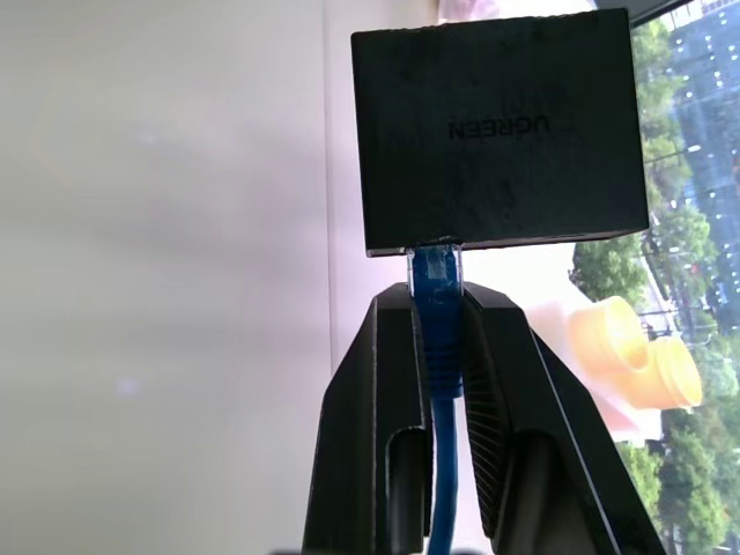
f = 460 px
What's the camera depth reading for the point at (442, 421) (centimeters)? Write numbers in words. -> nine centimetres
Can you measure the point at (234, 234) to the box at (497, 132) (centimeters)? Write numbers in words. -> thirteen centimetres
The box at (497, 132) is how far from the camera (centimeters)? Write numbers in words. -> nine centimetres
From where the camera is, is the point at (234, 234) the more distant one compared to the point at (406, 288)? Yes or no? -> yes
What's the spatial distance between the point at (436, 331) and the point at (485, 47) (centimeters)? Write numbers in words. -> six centimetres
